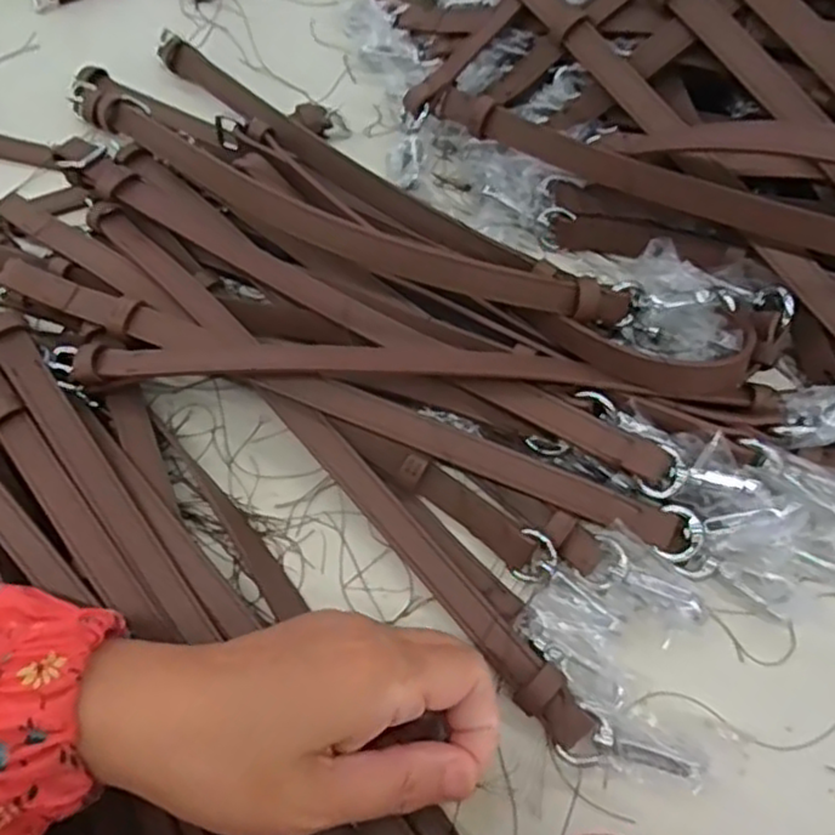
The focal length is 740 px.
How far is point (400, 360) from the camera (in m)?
0.317
